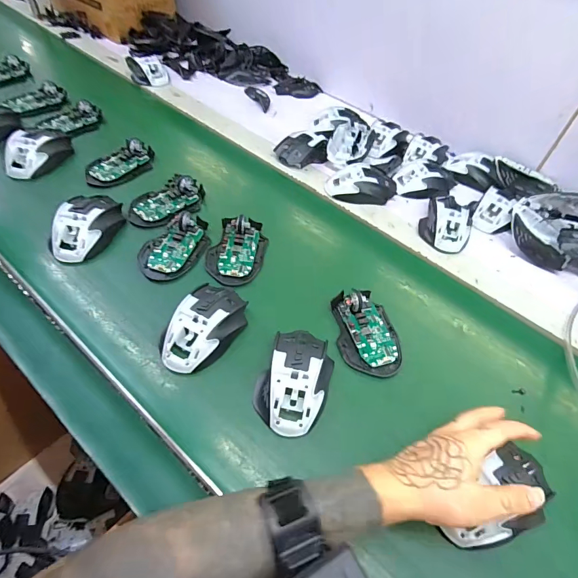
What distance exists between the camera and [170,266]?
19.66 inches

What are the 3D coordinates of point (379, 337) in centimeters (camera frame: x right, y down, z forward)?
(10.9, 5.9, 45.2)

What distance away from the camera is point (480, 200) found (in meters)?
0.614

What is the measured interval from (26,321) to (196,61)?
0.724 m

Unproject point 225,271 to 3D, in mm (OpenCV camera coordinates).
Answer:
(-83, -22, 501)

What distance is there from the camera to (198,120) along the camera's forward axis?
29.25 inches

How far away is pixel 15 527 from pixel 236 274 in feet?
2.216

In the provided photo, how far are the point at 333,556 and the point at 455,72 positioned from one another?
29.58 inches

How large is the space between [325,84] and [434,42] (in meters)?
0.250

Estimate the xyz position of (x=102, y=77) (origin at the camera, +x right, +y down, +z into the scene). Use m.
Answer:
(-0.395, -0.447, 0.837)

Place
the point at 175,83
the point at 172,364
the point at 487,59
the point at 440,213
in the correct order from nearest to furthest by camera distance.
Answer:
the point at 172,364
the point at 440,213
the point at 487,59
the point at 175,83

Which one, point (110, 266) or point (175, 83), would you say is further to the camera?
point (175, 83)

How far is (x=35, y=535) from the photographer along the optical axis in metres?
0.720

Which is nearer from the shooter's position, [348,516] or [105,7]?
[348,516]

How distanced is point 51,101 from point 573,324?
946mm

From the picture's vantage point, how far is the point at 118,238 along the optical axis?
53.7 cm

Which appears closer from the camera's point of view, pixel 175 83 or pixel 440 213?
pixel 440 213

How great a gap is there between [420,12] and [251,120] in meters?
0.346

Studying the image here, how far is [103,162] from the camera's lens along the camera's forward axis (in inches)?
24.51

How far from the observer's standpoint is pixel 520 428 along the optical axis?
1.073ft

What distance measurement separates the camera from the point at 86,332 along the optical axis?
440mm

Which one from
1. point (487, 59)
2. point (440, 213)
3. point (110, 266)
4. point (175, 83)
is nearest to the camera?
point (110, 266)

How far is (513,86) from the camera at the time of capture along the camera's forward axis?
621 mm
